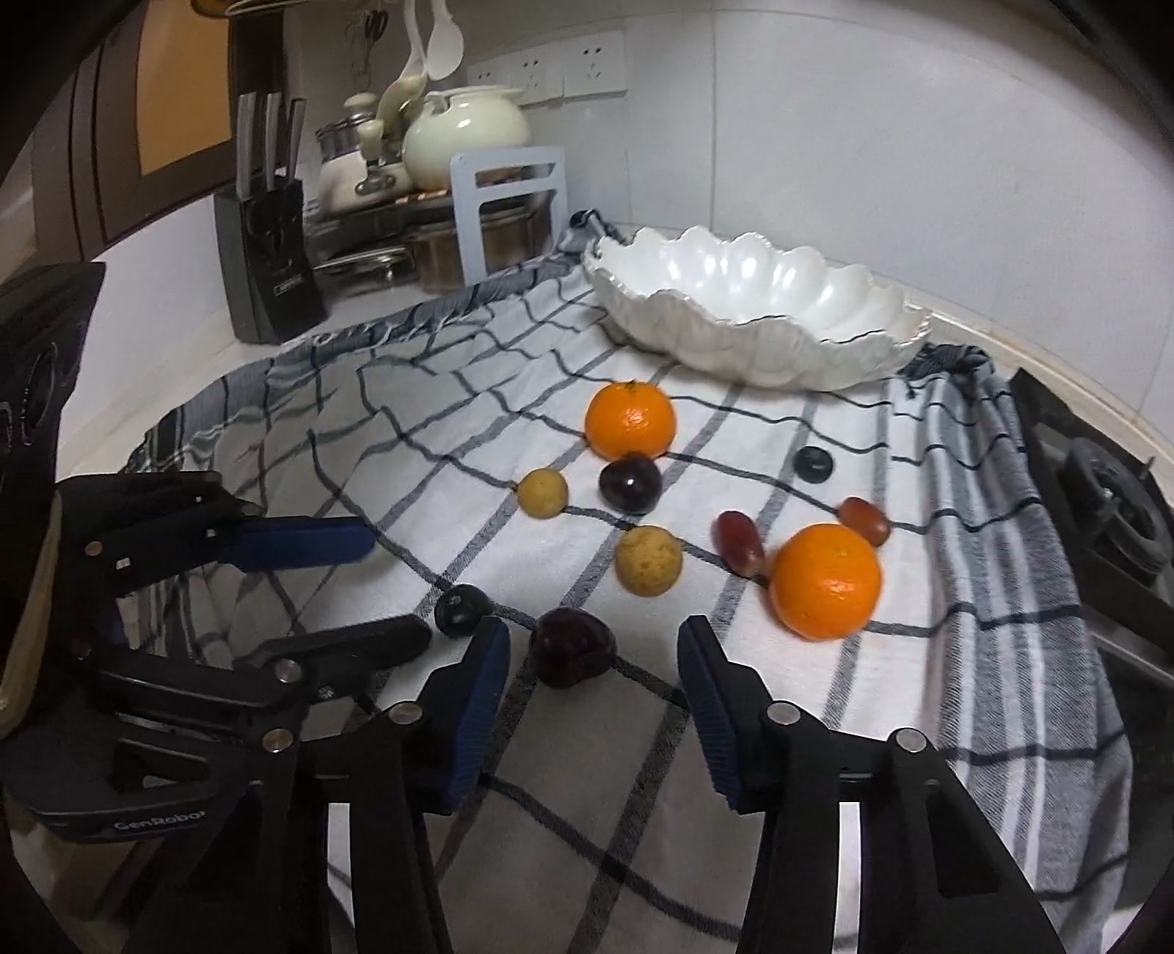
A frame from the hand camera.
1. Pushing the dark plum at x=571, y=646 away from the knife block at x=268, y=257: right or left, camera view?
Right
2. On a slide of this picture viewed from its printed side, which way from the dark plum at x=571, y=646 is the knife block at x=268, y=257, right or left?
Left
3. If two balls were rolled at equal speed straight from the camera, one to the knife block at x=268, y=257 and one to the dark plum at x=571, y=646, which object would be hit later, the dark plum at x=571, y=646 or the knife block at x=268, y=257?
The knife block
